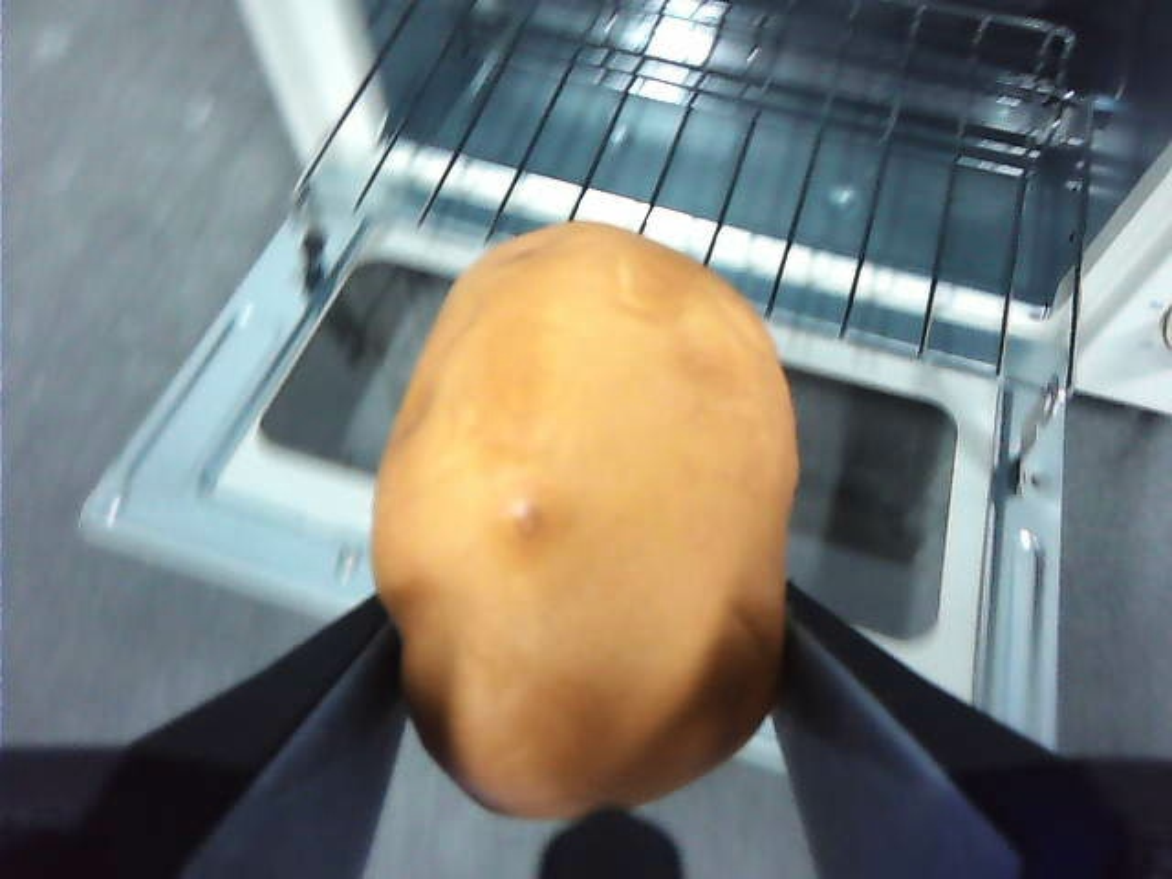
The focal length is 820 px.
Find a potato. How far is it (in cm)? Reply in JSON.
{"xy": [586, 513], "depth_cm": 9.1}
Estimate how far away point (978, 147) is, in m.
0.339
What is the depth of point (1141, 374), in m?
0.292
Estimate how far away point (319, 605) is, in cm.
26.6
